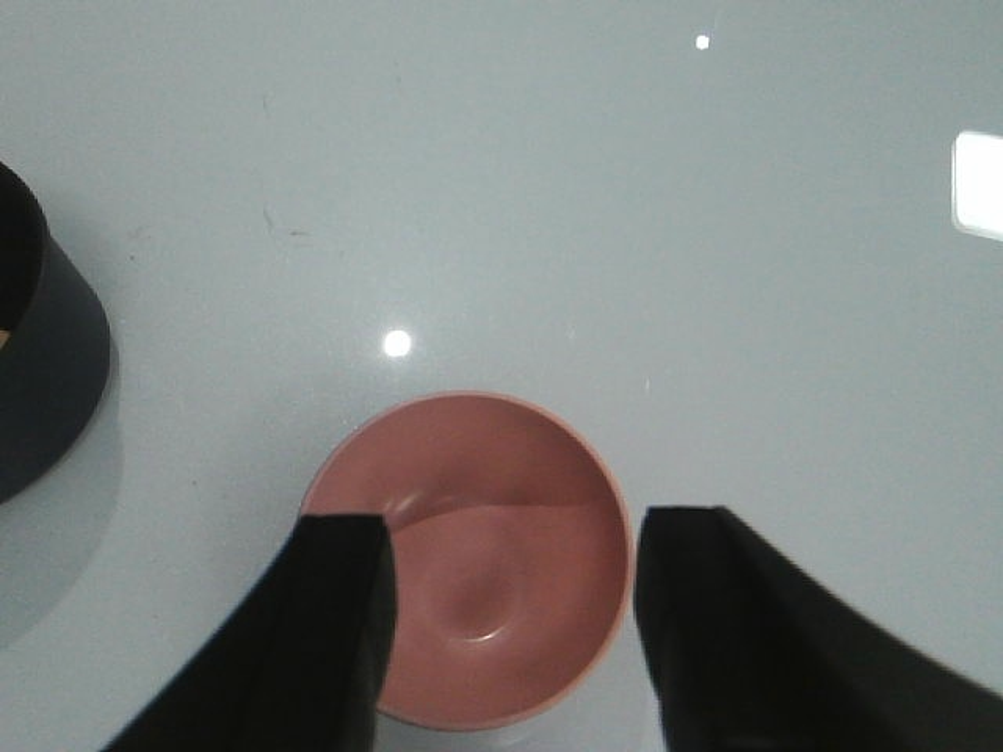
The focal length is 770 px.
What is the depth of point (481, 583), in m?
0.35
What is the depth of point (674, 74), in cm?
52.9
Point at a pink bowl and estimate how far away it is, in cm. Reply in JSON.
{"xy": [499, 505], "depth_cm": 36.1}
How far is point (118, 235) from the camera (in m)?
0.45
